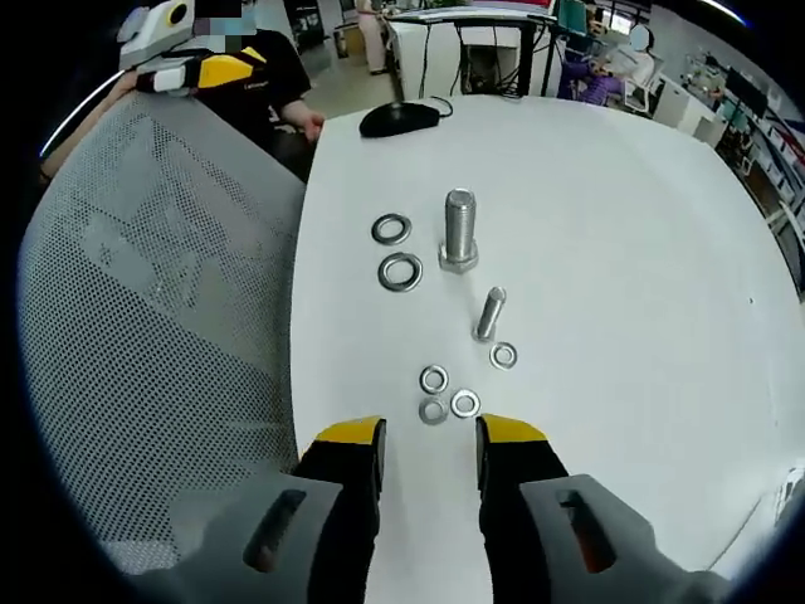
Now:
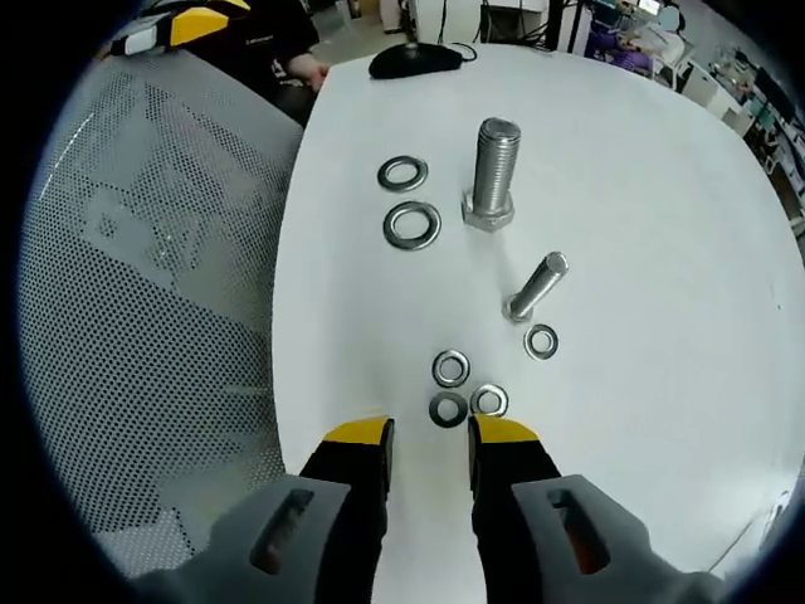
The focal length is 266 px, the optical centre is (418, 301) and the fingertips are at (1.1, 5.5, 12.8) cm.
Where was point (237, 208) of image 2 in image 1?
[239, 252]
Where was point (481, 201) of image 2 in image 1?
[452, 251]
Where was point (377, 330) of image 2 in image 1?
[376, 354]
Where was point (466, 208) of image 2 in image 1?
[441, 256]
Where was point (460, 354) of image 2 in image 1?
[441, 368]
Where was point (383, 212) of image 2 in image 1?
[377, 262]
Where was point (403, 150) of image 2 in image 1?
[390, 208]
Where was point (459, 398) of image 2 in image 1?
[441, 402]
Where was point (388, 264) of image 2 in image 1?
[383, 305]
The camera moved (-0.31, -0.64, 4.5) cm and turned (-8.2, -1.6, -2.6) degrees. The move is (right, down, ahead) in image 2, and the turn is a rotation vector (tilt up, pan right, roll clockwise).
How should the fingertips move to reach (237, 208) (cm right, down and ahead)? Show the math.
Same point in image 1: (239, 252)
Lens distortion: too large to triangulate
Estimated depth ~ 16.5 cm
Right of the camera ~ -14.3 cm
Down from the camera ~ -7.4 cm
From the fingertips = (right, down, depth) - fingertips = (-14.3, -7.4, 16.5) - (1.1, 5.5, 12.8) = (-15.4, -12.9, 3.7) cm
Is that point where the fingertips would close? no
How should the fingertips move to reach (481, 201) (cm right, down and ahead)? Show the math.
Same point in image 1: (452, 251)
Lens distortion: too large to triangulate
Estimated depth ~ 13.8 cm
Right of the camera ~ 3.5 cm
Down from the camera ~ -5.6 cm
From the fingertips = (right, down, depth) - fingertips = (3.5, -5.6, 13.8) - (1.1, 5.5, 12.8) = (2.4, -11.1, 1.0) cm
Is that point where the fingertips would close? no
